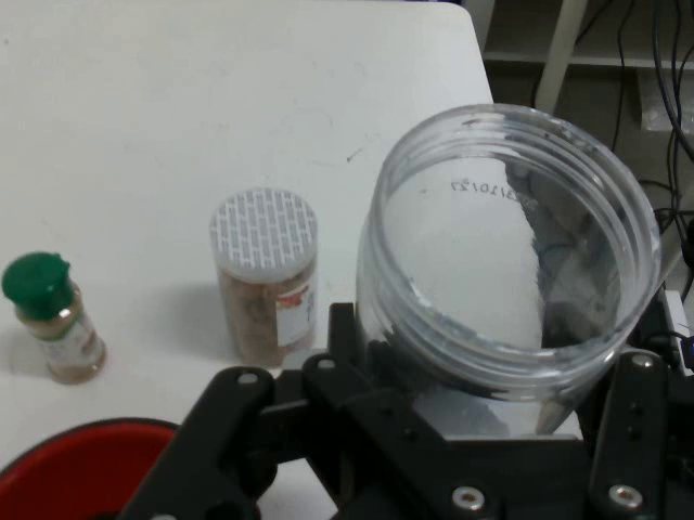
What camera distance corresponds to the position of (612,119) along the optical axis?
148.5cm

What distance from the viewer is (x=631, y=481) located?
3.90 inches

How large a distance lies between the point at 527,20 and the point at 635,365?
1.328 m

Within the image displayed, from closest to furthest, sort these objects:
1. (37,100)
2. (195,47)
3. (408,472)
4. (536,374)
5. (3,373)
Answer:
(408,472) → (536,374) → (3,373) → (37,100) → (195,47)

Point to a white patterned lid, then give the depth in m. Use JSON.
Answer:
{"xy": [266, 272], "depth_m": 0.373}

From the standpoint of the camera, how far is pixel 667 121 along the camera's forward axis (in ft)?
4.815

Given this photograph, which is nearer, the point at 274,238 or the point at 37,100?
the point at 274,238

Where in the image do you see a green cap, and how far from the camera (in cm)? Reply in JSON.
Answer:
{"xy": [49, 314], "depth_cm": 38.9}

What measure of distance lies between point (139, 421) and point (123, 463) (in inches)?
1.10

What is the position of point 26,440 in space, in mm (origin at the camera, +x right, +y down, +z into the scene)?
(-205, 116, 423)

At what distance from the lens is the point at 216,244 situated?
37.6cm

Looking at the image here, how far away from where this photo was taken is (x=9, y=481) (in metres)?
0.347

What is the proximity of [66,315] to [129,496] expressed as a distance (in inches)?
4.47

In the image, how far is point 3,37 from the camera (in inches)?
27.18

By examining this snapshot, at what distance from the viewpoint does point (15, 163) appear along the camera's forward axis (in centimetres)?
57.6

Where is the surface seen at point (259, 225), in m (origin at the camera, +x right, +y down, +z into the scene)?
(-0.052, -0.020, 0.389)

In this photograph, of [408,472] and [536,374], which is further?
[536,374]

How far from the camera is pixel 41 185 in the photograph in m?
0.561

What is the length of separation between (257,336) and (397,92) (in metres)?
0.333
